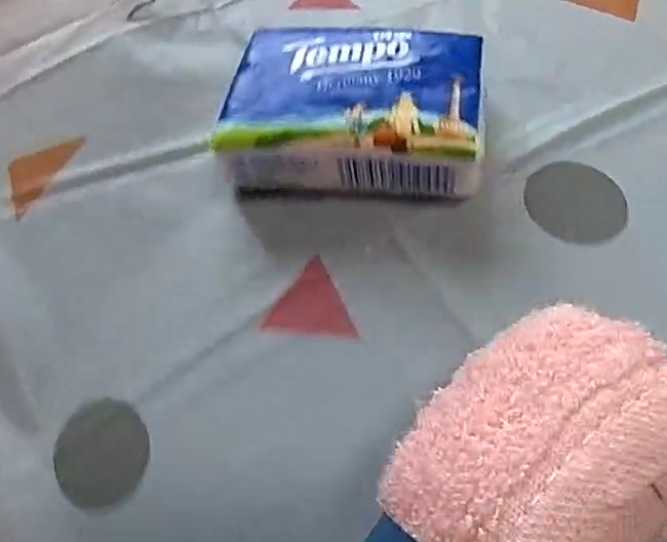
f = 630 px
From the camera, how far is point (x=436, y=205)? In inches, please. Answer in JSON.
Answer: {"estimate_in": 7.1}
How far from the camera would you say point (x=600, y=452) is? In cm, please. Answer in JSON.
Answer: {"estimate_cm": 8.5}
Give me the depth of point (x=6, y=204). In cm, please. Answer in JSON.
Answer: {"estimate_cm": 19.4}
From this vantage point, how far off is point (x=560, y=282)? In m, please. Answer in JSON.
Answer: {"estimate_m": 0.162}
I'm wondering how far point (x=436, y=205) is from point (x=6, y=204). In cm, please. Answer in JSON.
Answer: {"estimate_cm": 14.0}
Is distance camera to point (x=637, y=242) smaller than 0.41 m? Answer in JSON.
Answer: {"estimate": true}
